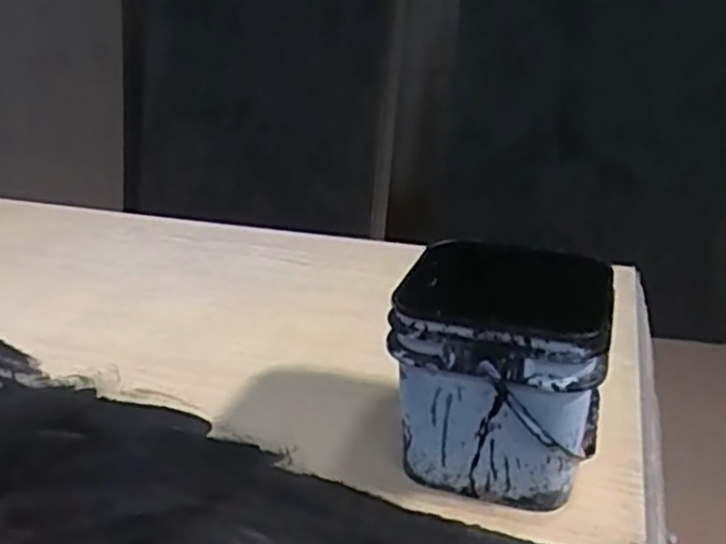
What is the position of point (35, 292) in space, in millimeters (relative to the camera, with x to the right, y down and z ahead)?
(-526, 32, 1158)

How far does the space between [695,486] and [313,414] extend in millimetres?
1488

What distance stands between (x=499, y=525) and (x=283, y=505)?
0.211 metres

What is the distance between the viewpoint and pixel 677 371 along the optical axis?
2.608 metres

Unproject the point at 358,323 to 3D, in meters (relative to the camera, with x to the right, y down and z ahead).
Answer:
(-0.007, 0.075, 1.041)

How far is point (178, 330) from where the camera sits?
1052 millimetres

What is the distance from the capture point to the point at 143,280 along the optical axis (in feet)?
3.983

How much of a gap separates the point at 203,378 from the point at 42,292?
1.266 ft

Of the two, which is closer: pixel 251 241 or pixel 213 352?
pixel 213 352

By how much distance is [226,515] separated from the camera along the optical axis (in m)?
0.710

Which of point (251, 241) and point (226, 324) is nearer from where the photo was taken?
point (226, 324)

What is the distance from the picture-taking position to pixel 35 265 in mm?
1257

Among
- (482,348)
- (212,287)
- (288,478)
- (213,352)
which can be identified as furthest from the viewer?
(212,287)

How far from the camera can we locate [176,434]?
82.5 centimetres

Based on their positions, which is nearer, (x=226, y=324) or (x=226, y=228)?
(x=226, y=324)

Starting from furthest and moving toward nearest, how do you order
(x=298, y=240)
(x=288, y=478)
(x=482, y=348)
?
(x=298, y=240) > (x=288, y=478) > (x=482, y=348)

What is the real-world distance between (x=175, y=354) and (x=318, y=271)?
0.997ft

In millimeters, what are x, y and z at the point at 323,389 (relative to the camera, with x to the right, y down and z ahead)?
(-49, 148, 906)

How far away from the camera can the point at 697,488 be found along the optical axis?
6.314 ft

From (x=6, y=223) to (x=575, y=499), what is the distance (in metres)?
1.207

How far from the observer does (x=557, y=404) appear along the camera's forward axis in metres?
0.648

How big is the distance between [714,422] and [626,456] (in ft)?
5.659

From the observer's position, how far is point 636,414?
0.838 meters
